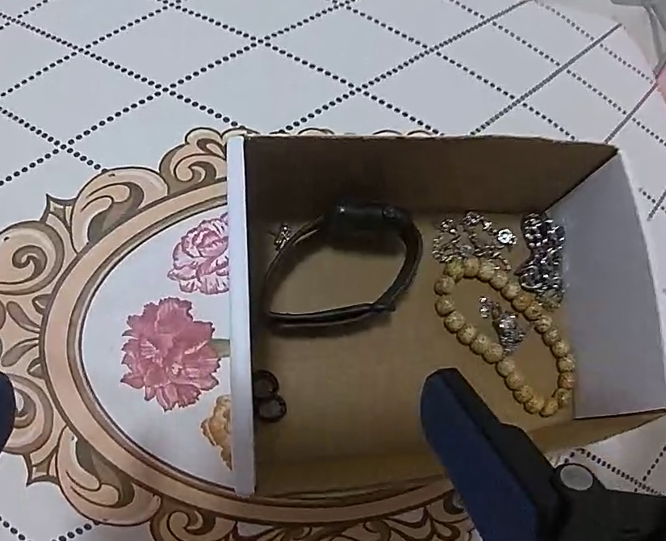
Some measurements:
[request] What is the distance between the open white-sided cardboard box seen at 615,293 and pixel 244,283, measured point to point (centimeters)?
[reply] about 17.4 cm
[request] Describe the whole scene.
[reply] An open cardboard box with white outer sides sits on a white tablecloth printed with dotted diagonal lines, flowers and an ornate scrolled frame. Inside are a dark watch-like band, a tan beaded bracelet, several silvery jewellery pieces and a couple of small dark round items. Part of a dark blue and black gripper reaches in from the bottom right.
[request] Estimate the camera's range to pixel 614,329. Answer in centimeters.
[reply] about 20.8 cm
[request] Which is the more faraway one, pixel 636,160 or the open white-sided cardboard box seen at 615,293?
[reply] pixel 636,160
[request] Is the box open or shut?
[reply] Open
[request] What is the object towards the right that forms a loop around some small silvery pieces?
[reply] A tan beaded bracelet
